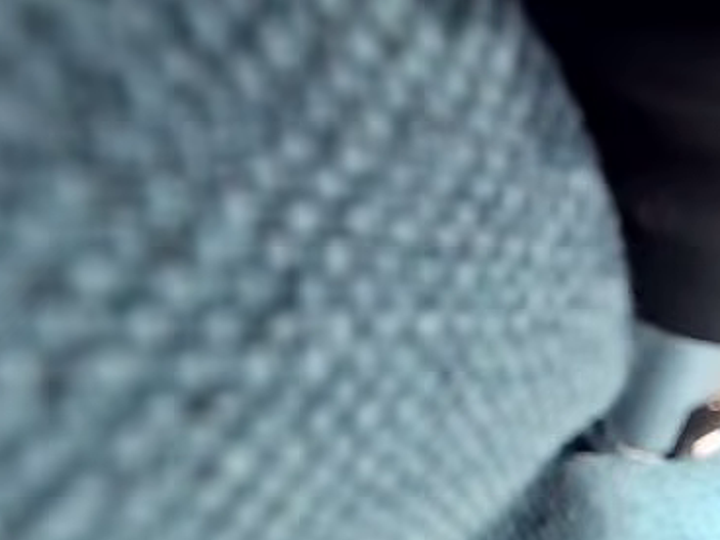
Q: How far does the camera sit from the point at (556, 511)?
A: 85 mm
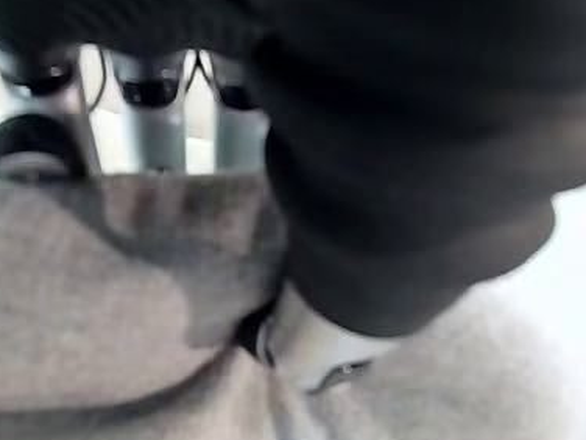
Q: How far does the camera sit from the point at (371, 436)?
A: 110 mm
